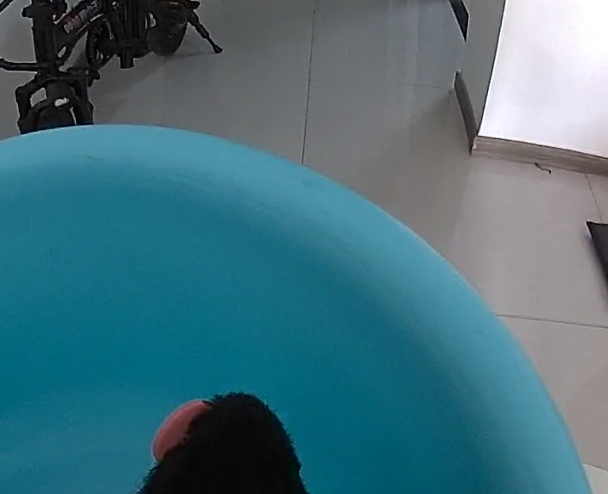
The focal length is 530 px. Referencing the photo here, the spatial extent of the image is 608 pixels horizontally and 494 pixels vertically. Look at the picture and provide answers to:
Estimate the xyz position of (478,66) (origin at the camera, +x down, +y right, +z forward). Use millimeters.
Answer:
(-478, 446, 1252)

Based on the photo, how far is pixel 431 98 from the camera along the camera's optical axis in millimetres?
1471

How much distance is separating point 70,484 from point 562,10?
1.219m

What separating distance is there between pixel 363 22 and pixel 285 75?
1.443ft

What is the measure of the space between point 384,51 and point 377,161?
1.796 ft

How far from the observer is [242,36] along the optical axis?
5.659ft

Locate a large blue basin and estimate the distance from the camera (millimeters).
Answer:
[79,323], 168 millimeters

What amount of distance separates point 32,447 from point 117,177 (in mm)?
120

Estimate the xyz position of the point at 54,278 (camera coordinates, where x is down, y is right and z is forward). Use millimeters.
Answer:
(8, -81, 160)

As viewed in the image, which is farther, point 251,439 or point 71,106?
point 71,106

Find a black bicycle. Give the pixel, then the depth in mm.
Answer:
(87, 3), 1048 mm

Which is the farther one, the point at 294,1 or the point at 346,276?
the point at 294,1

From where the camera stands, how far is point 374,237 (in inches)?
4.82

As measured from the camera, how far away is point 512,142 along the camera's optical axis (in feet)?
4.244

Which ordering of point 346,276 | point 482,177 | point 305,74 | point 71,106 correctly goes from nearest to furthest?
point 346,276, point 71,106, point 482,177, point 305,74

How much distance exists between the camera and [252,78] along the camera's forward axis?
5.102 ft

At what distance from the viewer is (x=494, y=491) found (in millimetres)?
93

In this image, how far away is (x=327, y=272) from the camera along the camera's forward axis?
0.125 m

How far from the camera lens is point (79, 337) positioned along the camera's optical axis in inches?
6.75
